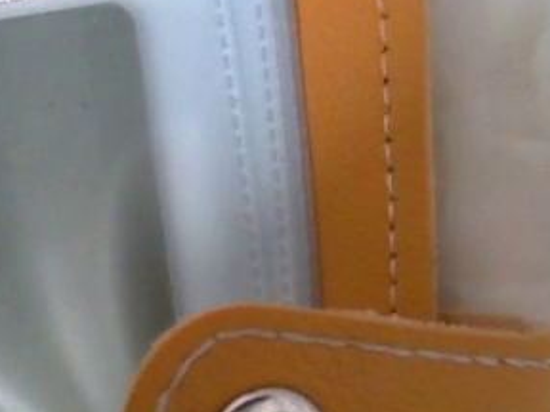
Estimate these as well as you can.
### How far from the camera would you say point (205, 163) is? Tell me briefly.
The z-distance from the camera to point (205, 163) is 7.7 centimeters.

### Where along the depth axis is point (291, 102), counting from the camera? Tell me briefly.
In camera coordinates, point (291, 102) has a depth of 7.6 centimeters.

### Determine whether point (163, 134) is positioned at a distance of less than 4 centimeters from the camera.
No

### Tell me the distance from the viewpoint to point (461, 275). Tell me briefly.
Along the camera's viewing axis, point (461, 275) is 8.3 centimeters out.

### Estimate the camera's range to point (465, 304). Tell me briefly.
The camera is separated from point (465, 304) by 8.4 centimeters.

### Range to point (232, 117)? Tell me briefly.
The distance from the camera to point (232, 117) is 7.6 centimeters.

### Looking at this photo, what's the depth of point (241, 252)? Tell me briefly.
The depth of point (241, 252) is 7.9 centimeters.

